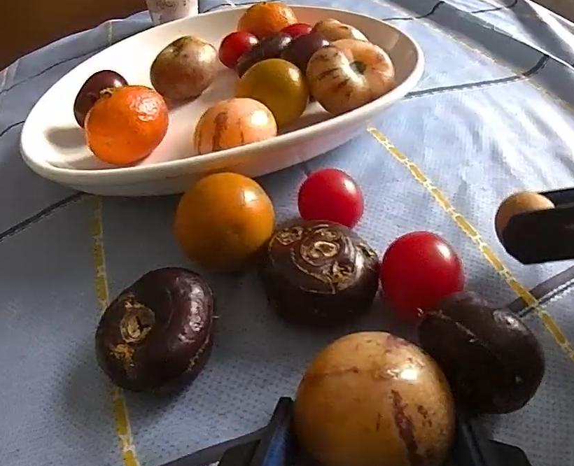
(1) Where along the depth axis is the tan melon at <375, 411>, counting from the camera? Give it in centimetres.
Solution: 9.2 centimetres
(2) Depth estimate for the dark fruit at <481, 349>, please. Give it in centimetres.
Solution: 9.9 centimetres
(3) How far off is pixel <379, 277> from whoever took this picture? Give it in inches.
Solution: 5.8 inches
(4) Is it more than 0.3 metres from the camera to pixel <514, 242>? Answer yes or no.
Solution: no
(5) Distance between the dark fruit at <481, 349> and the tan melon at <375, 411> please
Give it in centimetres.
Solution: 3.3 centimetres
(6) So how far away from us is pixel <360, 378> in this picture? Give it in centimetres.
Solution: 9.8 centimetres
